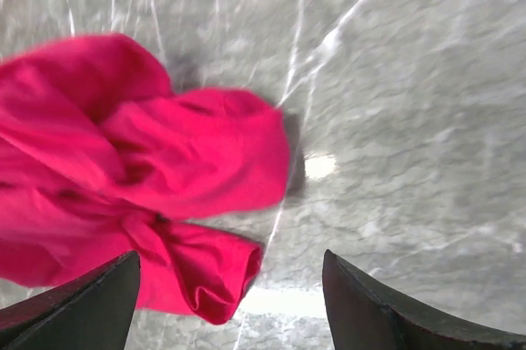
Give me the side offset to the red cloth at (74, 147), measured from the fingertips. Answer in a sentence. That's 11.2 cm left.
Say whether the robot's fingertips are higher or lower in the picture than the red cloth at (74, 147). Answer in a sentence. In the picture, the robot's fingertips appear lower than the red cloth at (74, 147).
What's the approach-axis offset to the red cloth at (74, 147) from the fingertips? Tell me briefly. 11.2 cm along the approach axis.
